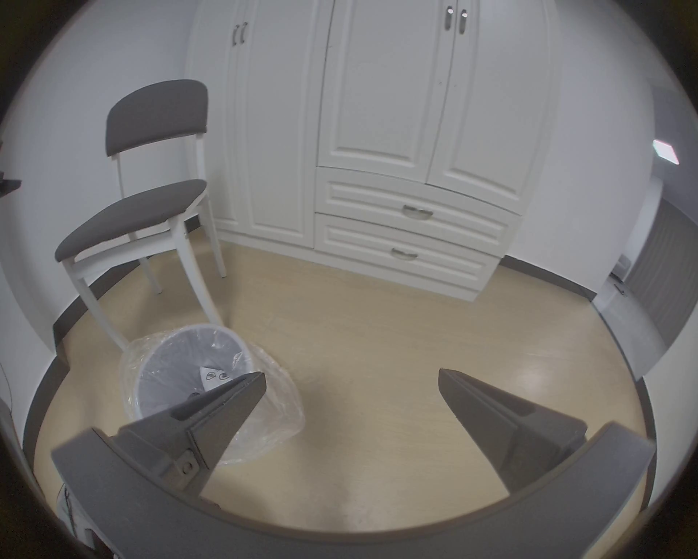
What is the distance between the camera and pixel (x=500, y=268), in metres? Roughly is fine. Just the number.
1.15
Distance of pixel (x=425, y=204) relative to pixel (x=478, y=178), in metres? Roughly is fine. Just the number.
0.21
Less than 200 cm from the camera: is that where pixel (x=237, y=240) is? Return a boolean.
true
